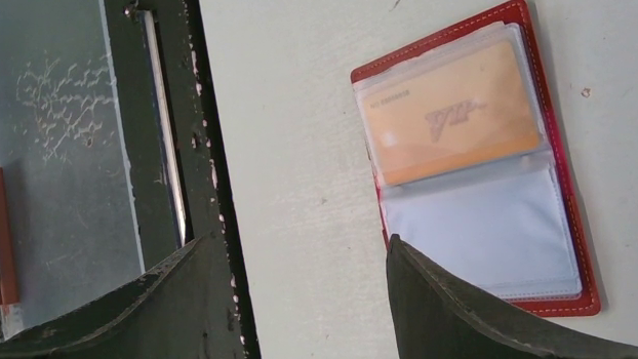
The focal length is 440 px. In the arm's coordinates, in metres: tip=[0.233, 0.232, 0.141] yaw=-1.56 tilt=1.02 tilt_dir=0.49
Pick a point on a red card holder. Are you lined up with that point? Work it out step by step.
Red card holder: pixel (511, 13)
Where the gripper would land, going straight down: (430, 222)
Gap right in the picture ≈ 0.040 m
Gap up in the picture ≈ 0.107 m
Picture right, in the arm's axes = (cos(yaw), sin(yaw)) = (cos(-1.56), sin(-1.56)) = (0.011, -1.000)
Picture up, in the arm's axes = (-sin(yaw), cos(yaw)) = (1.000, 0.011)
Move = gap right × picture right + gap up × picture up = 0.040 × (0.011, -1.000) + 0.107 × (1.000, 0.011) = (0.107, -0.039) m
New position = tip + move = (0.233, 0.232) + (0.107, -0.039) = (0.340, 0.193) m
Length of the move = √(0.107² + (-0.039)²) = 0.114 m
Lined up (within 0.02 m)? 0.114 ≥ 0.02, so no
